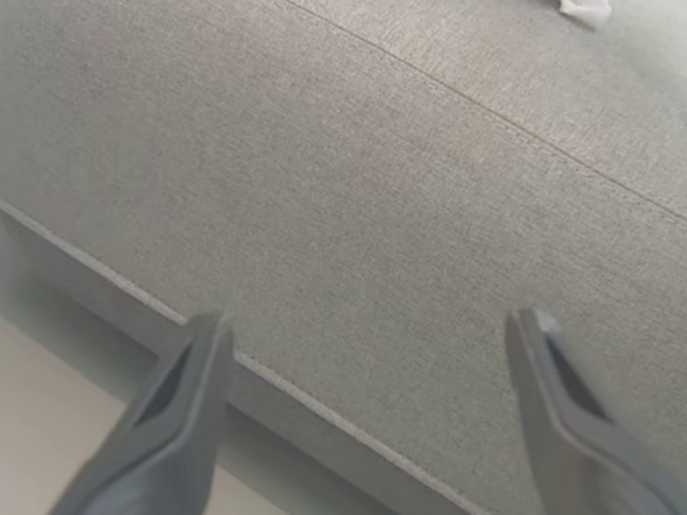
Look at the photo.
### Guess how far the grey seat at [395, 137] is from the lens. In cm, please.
33.5 cm

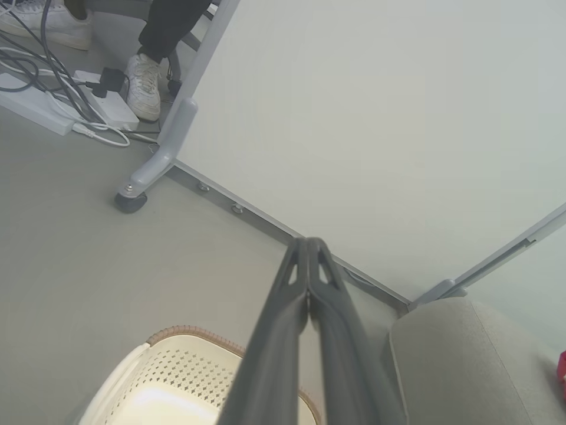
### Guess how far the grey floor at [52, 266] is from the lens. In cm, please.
49.7 cm

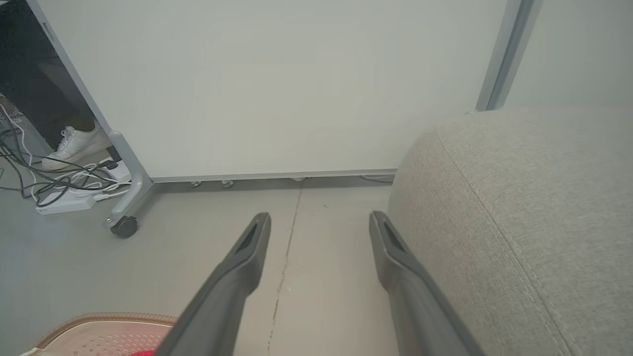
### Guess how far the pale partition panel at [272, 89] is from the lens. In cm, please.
55.2 cm

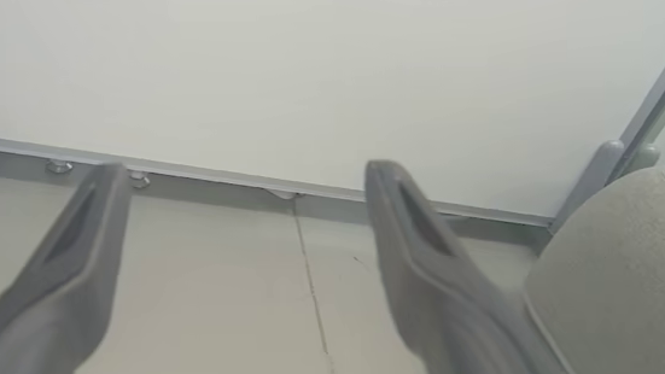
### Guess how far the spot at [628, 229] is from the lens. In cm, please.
62.9 cm

